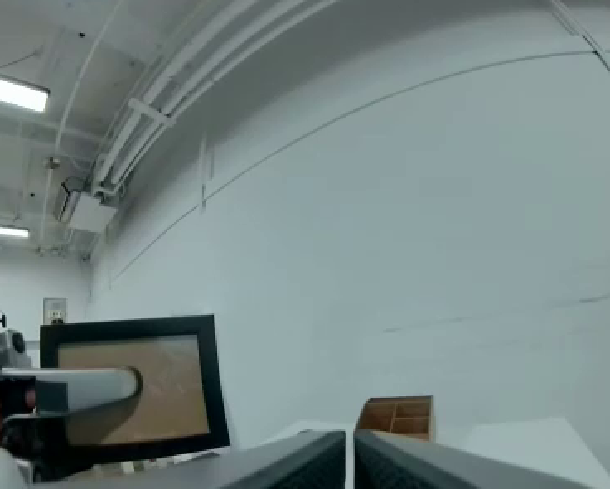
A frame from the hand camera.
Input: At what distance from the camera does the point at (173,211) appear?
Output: Roughly 228 cm.
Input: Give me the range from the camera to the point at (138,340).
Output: 18 cm, roughly.
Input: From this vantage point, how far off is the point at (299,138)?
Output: Somewhere near 148 cm.
